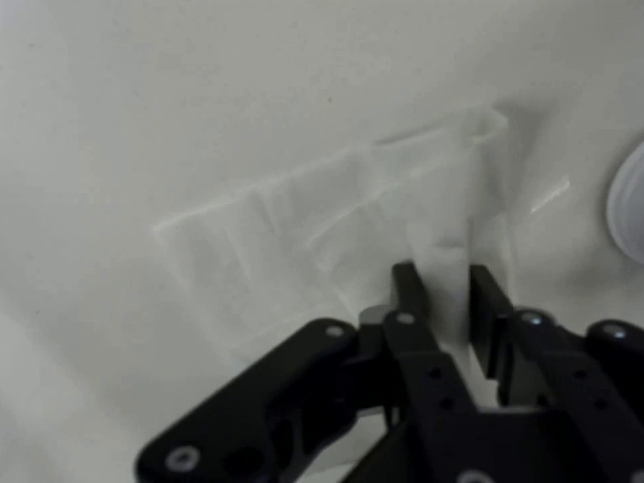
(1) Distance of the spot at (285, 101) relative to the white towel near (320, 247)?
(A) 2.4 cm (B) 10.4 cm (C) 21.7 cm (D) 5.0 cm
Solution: D
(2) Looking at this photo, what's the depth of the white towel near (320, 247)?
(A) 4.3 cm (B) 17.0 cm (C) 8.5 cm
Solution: B
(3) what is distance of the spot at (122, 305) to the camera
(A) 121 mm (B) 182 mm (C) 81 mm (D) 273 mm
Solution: B
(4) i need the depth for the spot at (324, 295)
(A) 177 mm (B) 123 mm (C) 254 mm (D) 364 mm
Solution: A
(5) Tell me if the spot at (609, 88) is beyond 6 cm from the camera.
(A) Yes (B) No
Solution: A
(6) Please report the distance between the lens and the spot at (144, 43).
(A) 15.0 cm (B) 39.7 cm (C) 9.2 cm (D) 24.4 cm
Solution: A
